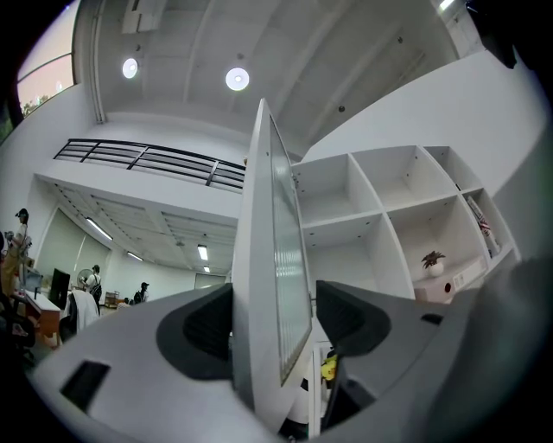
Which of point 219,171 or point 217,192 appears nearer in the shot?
point 217,192

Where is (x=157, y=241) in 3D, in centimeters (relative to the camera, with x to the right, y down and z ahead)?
(-299.6, 51.3, 257.1)

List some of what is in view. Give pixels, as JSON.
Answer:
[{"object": "cabinet door", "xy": [270, 208]}]

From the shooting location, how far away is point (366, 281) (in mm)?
458

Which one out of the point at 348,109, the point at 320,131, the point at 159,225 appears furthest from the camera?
the point at 320,131

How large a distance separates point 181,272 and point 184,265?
0.443 metres

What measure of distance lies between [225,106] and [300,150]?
95.72 inches

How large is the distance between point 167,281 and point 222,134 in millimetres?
5304

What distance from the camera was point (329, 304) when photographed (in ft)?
0.231

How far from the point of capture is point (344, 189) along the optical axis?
2.213 feet

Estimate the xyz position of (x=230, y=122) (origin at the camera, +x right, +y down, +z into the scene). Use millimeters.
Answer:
(-1238, -2585, 2828)

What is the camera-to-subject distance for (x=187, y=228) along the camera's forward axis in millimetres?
2327

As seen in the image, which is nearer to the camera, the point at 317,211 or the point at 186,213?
the point at 317,211

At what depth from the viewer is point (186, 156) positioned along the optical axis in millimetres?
1966

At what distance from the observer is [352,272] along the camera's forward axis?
19.52 inches

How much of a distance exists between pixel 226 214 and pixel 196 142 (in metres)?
1.993

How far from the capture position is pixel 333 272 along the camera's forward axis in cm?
52.0

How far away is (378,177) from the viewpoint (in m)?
0.599
